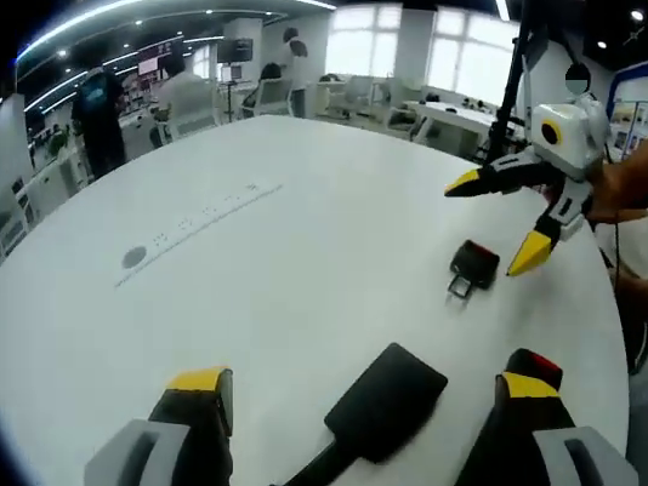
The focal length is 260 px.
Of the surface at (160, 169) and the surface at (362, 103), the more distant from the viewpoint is the surface at (362, 103).
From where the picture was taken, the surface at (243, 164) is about 51 cm away.
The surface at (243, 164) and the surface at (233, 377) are 44 cm apart.
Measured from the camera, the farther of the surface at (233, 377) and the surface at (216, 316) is the surface at (216, 316).
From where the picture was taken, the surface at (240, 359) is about 18 cm away.
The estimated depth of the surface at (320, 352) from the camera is 19 cm.
